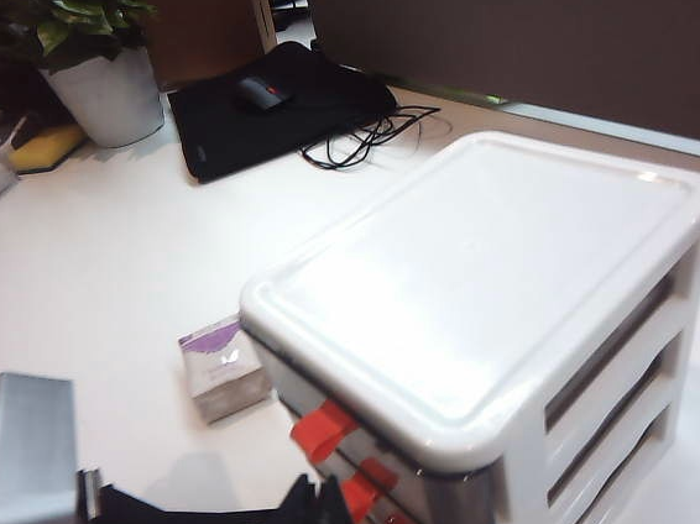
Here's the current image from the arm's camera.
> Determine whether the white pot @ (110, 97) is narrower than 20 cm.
Yes.
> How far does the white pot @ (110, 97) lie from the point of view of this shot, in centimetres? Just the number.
81.6
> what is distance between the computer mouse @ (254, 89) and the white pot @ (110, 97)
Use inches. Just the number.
8.2
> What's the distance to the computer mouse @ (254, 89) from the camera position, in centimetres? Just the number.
80.5
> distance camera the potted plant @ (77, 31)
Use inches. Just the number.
28.6
